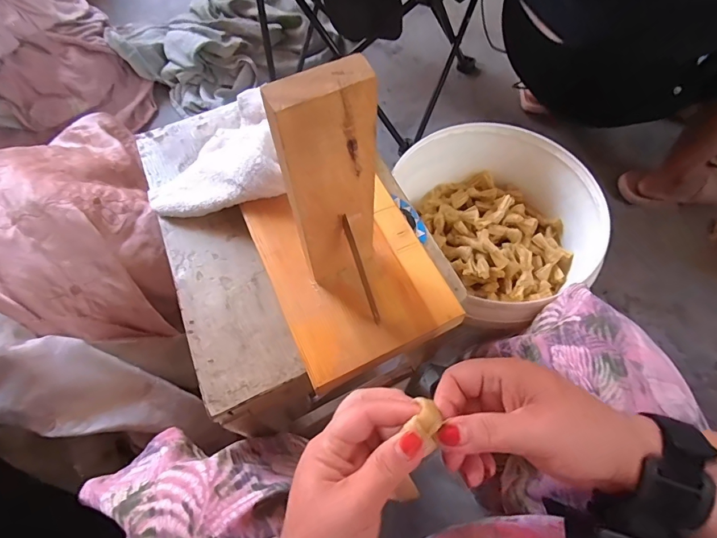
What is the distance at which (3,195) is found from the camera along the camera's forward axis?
49.4 centimetres

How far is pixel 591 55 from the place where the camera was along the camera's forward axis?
0.721 metres

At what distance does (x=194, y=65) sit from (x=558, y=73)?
0.867m

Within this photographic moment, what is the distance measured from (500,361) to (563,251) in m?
0.412

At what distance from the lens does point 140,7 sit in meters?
1.338

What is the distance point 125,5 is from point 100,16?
233 millimetres

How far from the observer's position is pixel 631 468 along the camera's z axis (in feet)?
0.787

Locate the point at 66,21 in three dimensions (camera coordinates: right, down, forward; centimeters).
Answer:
(-71.4, -60.3, 102.3)

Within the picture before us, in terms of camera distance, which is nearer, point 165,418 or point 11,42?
point 165,418

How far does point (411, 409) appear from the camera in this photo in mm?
265

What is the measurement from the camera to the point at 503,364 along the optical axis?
0.884 feet

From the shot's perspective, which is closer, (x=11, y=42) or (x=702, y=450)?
(x=702, y=450)

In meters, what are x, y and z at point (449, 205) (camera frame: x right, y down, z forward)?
(0.149, -0.105, 0.686)

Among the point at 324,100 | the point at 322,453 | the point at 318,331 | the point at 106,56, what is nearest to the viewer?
the point at 324,100

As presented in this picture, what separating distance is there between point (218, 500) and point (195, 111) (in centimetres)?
103.4

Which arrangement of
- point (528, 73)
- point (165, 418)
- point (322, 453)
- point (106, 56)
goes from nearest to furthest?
point (322, 453) → point (165, 418) → point (528, 73) → point (106, 56)

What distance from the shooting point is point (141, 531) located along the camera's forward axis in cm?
30.0

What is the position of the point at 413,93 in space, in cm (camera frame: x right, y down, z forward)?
(15.4, -48.9, 117.1)

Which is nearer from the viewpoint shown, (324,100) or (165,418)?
(324,100)

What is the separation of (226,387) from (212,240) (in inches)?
6.02

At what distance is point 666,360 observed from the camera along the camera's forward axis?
356 mm

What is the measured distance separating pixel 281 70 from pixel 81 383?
89.0 cm

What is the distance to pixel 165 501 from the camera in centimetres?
31.2
